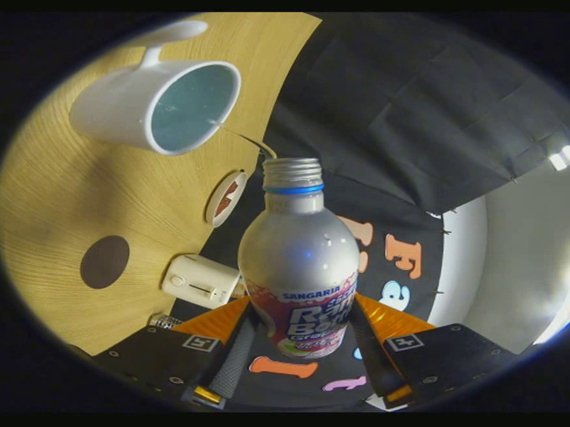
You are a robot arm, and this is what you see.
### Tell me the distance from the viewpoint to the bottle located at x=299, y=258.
9.2 cm.

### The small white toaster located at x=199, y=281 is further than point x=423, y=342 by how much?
39.1 cm.

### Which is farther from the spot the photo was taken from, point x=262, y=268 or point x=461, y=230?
Point x=461, y=230.

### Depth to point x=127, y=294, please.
27.8 cm.

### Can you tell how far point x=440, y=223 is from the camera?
110.1 cm.

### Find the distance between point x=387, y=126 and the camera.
70.5 cm.

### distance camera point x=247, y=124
50.3 cm.

